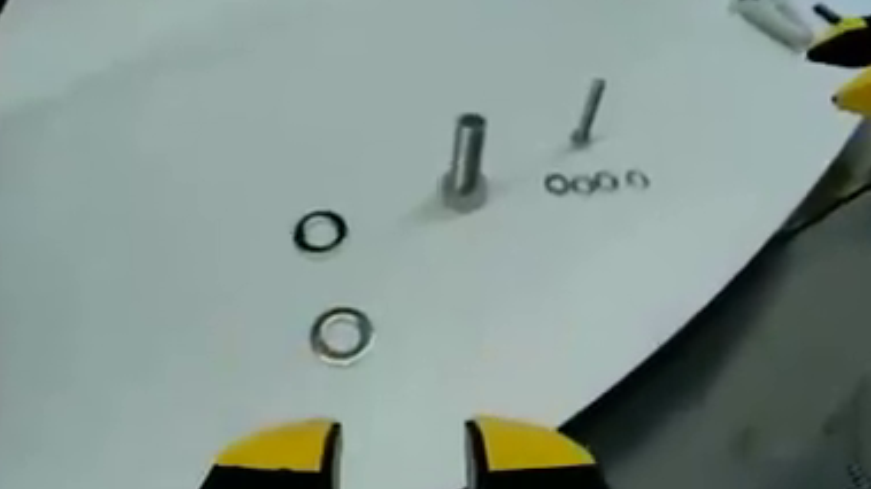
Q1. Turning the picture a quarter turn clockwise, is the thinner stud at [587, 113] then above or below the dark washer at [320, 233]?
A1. below

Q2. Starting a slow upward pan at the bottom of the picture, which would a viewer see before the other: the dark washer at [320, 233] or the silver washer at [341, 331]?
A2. the silver washer

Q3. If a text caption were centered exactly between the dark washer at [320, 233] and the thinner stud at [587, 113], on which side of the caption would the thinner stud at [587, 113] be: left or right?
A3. right

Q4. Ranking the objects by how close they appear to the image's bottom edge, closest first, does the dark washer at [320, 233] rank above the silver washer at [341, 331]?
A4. no

